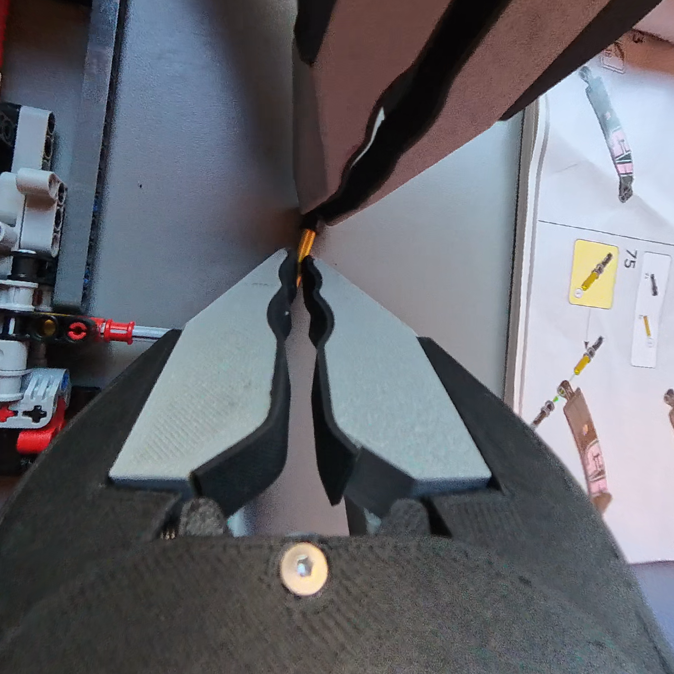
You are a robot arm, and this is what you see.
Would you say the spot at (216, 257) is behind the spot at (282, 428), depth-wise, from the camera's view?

yes

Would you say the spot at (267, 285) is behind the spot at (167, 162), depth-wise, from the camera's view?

no

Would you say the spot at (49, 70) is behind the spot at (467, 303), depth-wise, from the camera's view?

no

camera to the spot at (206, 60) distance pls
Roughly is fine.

It's 13 cm away.

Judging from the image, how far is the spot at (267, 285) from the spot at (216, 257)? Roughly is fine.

Somewhere around 4 cm.

